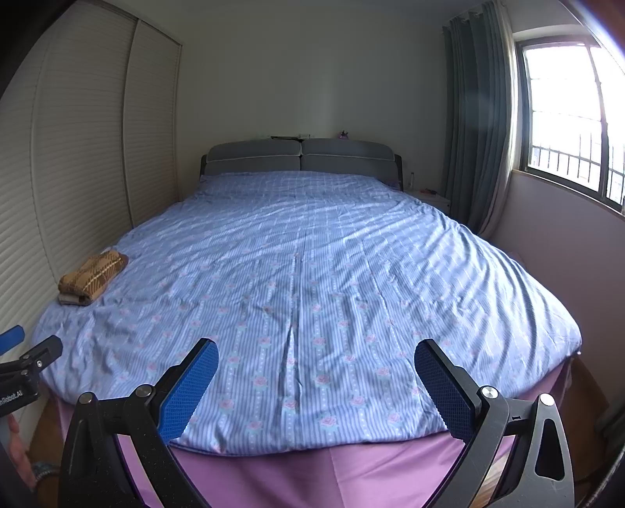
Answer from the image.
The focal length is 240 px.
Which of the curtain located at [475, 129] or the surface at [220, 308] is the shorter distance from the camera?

Looking at the curtain located at [475, 129] and the surface at [220, 308], what sits nearer the lens is the surface at [220, 308].

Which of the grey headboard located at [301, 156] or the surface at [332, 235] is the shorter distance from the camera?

Looking at the grey headboard located at [301, 156] and the surface at [332, 235], what sits nearer the lens is the surface at [332, 235].

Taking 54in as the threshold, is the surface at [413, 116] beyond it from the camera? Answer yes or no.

yes

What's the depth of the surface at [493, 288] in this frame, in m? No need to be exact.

Looking through the camera, the surface at [493, 288] is about 0.56m away.

